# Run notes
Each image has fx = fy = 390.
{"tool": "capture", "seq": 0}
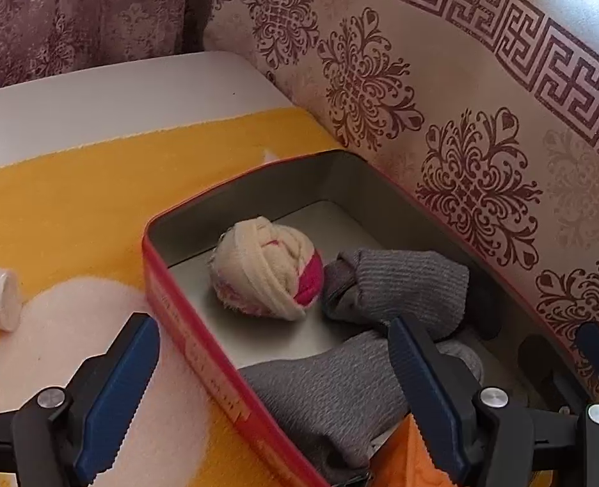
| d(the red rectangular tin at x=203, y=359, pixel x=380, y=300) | 10.5 cm |
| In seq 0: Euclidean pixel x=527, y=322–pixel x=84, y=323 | 28.8 cm |
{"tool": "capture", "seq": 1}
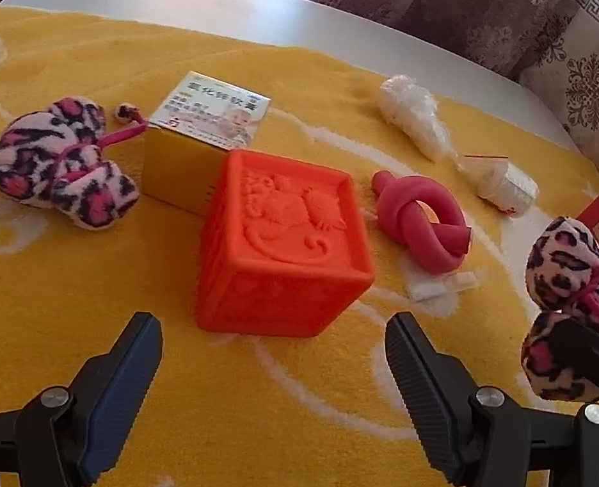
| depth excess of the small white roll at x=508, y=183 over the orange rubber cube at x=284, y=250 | 13.3 cm |
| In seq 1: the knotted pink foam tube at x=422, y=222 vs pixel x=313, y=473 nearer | pixel x=313, y=473 |
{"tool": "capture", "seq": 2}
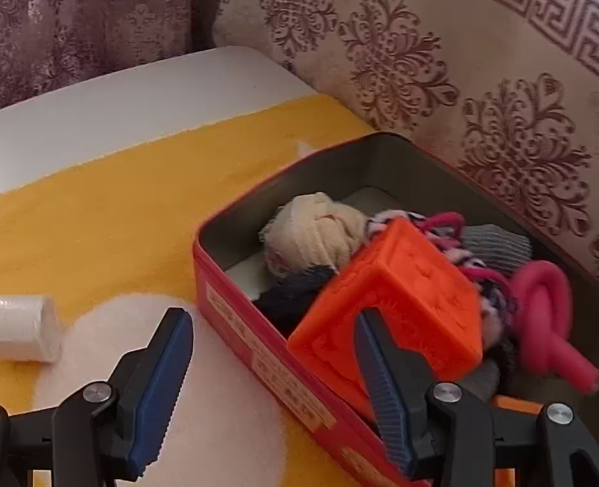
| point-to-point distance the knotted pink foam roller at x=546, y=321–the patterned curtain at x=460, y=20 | 21.9 cm |
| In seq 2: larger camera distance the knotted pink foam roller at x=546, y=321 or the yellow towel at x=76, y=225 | the yellow towel |
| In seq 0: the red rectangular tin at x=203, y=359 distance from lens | 18.8 cm |
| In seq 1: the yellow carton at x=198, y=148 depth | 15.3 cm |
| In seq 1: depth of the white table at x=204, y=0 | 33.5 cm |
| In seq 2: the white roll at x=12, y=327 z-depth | 15.9 cm |
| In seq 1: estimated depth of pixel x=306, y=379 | 15.8 cm |
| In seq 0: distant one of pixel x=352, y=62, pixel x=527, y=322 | pixel x=352, y=62 |
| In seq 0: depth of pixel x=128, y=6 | 38.1 cm |
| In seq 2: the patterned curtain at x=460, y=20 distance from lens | 24.4 cm |
